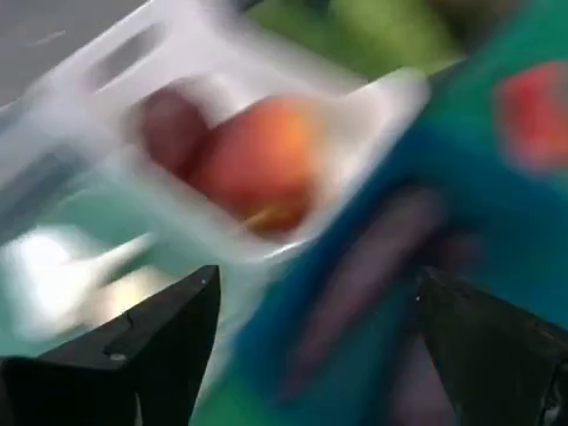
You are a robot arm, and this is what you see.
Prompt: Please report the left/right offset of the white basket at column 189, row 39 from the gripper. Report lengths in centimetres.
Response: left by 8.3

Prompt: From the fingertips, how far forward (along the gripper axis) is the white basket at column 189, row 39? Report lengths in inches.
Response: 8.6

